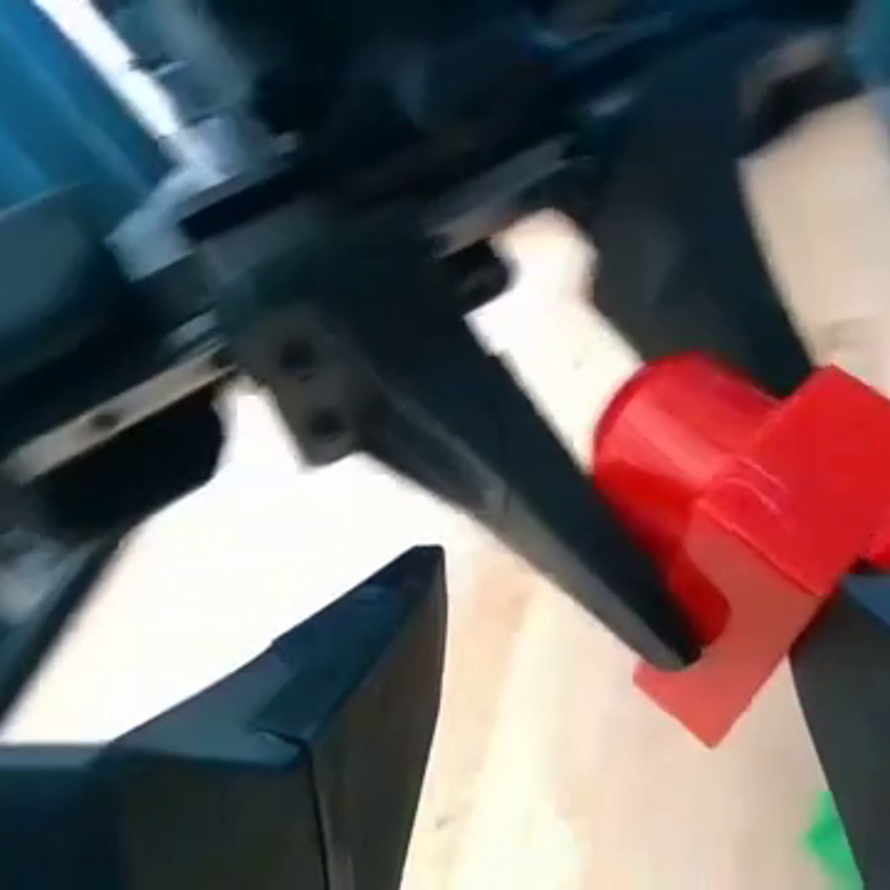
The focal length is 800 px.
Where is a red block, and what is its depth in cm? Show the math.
Location: (752, 485)
Edge pixels: (605, 421), (829, 592)
Size in the image = √((829 - 605)² + (592 - 421)²) = 282 px
Physical size ≈ 3.6 cm
Depth = focal length × physical size / size in the image = 800 × 3.6 / 282 = 10.2 cm
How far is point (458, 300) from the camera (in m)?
0.113
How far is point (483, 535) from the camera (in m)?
0.387
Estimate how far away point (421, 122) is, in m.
0.124
